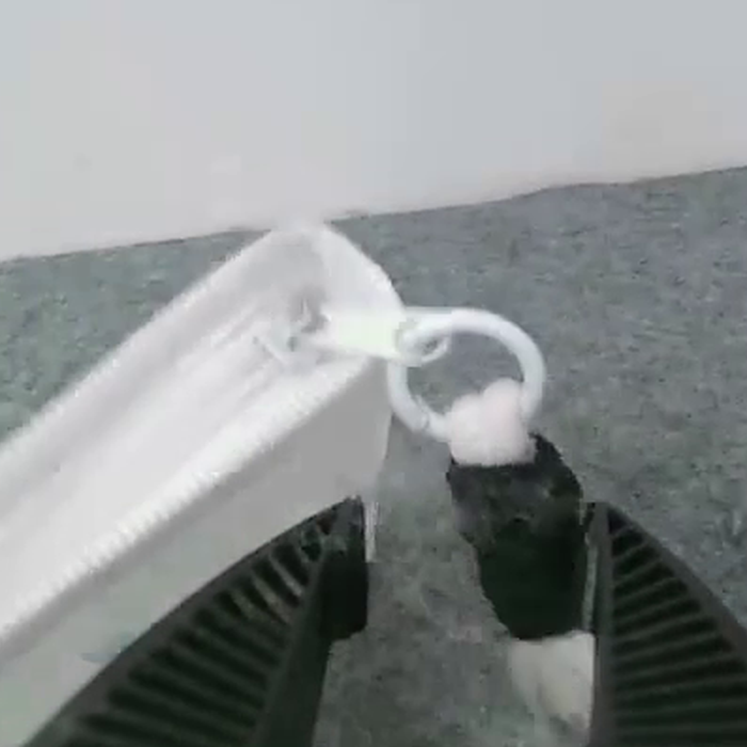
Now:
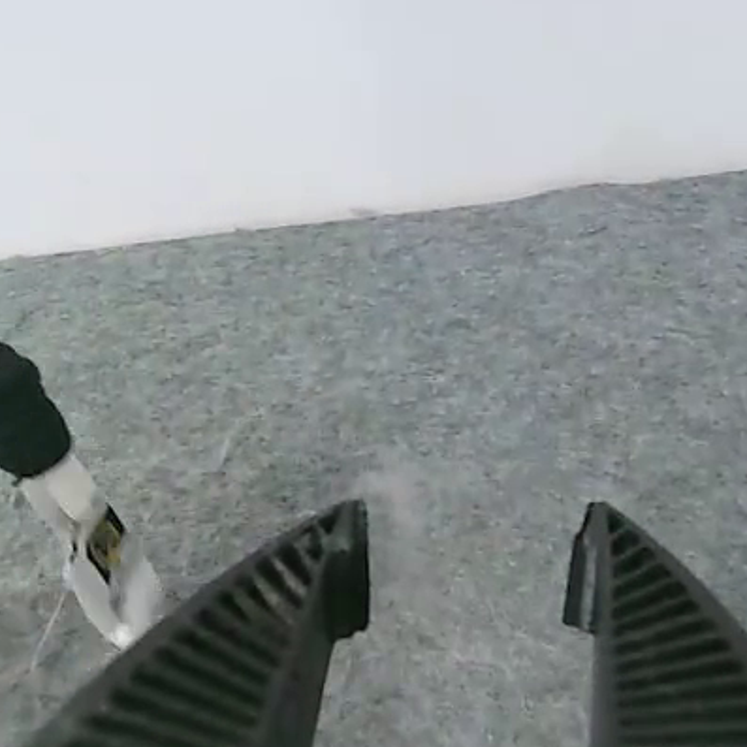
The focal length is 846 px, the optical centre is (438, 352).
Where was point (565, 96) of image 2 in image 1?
[549, 100]
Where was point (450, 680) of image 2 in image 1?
[446, 657]
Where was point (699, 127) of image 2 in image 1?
[677, 128]
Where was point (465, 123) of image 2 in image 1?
[454, 125]
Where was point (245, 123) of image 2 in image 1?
[241, 127]
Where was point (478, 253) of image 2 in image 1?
[467, 252]
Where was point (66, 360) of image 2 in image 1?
[73, 359]
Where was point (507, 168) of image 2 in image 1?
[494, 168]
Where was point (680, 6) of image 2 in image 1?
[658, 15]
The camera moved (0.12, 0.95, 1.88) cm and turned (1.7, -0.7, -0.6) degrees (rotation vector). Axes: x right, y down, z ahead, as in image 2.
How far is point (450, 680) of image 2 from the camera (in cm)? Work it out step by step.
Same point in image 1: (446, 657)
Lens distortion: small
Corrected for the turn = (446, 657) rotated by (-1.7, 0.7, 0.6) degrees = (453, 686)
Disparity in y = 686 - 680 = 6 px, too small to triangulate
Depth: about 25.8 cm
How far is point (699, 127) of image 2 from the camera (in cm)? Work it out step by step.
Same point in image 1: (677, 128)
Lens distortion: small
Corrected for the turn = (677, 128) rotated by (-1.7, 0.7, 0.6) degrees = (689, 156)
Disparity in y = 156 - 127 = 29 px
Pixels from centre = 156 - 352 = -196 px
Depth = (focal length * move down - pixels from centre * move ahead) / disparity = (846 * 0.95 - (-196) * 1.88) / 29 = (803.7 - (-368.48)) / 29 = 1172.18 / 29 = 40.4 cm
